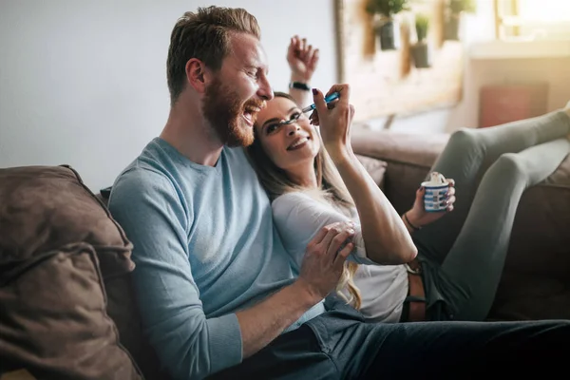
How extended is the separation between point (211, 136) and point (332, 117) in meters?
0.24

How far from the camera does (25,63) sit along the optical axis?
1.17m

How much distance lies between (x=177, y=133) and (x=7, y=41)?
1.38ft

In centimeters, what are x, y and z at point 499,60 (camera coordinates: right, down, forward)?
(120, -72, 305)

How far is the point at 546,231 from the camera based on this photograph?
1520 mm

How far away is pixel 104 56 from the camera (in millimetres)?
1301

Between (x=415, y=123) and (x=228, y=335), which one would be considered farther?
(x=415, y=123)

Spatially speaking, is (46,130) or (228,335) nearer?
(228,335)

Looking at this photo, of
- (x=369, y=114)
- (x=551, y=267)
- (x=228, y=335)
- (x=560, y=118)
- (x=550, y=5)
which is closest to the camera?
(x=228, y=335)

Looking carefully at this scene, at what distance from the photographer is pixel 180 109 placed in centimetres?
109

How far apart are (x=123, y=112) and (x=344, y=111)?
0.60m

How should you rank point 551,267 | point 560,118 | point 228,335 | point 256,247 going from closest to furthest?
point 228,335
point 256,247
point 551,267
point 560,118

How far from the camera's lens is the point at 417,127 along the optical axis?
276 centimetres

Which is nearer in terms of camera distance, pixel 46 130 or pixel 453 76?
pixel 46 130

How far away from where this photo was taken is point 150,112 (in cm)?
141

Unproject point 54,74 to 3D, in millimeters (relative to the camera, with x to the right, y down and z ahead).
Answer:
(-513, -257, 1214)

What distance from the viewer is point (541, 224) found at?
5.01 ft

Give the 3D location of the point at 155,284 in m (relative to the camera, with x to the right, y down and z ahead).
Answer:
(-0.21, 0.15, 0.88)

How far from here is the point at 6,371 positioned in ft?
2.25

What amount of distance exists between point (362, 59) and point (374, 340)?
1.48 m

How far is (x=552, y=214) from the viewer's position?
1.51m

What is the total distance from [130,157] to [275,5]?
2.46ft

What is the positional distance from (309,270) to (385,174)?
0.82 meters
